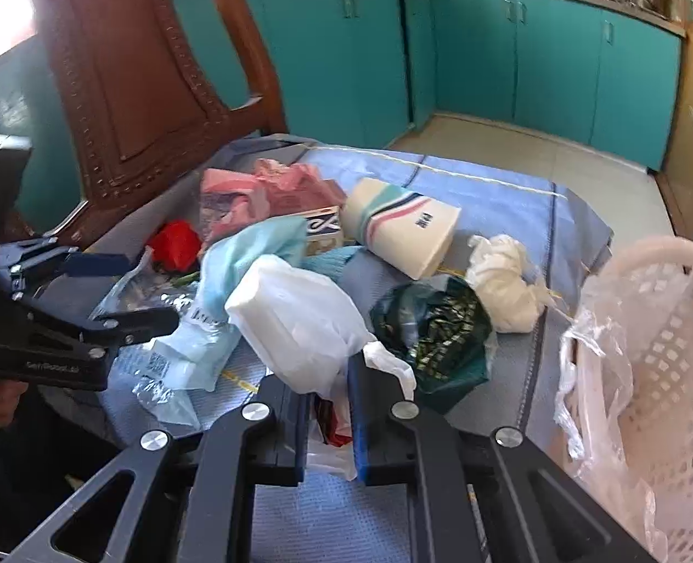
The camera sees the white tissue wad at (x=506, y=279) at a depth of 19.0 centimeters.
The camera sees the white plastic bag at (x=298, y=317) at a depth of 10.1 centimeters.
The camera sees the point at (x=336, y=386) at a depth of 10.2 centimeters.
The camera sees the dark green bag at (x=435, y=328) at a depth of 16.7 centimeters.
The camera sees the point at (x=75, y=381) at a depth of 11.1 centimeters.
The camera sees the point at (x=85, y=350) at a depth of 11.4 centimeters.
